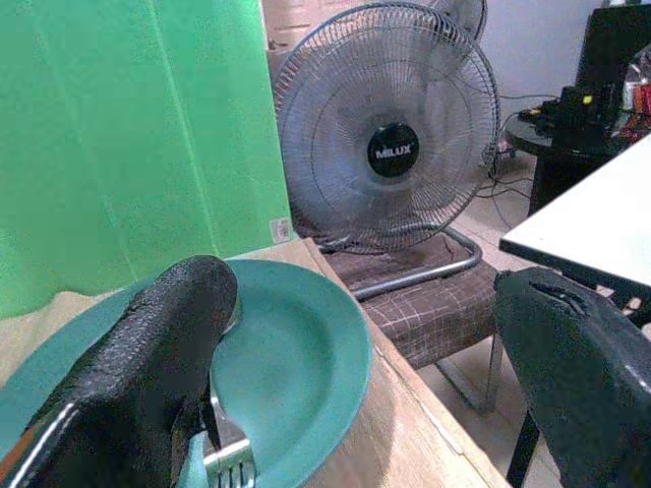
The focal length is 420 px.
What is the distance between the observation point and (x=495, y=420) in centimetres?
87.6

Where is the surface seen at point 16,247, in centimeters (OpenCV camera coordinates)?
(-25.8, 0.3, 34.0)

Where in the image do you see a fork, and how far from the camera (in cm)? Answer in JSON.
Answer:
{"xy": [231, 463], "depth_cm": 20.2}

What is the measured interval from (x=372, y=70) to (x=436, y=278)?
0.375m

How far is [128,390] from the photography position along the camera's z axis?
5.8 centimetres

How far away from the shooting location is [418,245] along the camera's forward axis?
2.776 feet

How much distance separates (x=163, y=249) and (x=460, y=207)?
60.5cm

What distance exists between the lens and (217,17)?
32.3 cm

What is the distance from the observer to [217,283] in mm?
92

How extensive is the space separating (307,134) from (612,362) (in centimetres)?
63.7

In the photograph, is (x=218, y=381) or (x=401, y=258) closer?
(x=218, y=381)

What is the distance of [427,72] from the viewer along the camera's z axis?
670 millimetres

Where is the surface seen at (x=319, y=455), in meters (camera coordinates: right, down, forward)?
(-0.004, 0.097, 0.189)

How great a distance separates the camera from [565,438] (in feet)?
0.244

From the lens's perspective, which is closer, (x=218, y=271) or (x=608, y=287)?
(x=218, y=271)

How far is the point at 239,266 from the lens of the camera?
13.32 inches

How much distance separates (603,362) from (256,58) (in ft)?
1.133

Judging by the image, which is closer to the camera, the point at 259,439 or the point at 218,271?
the point at 218,271
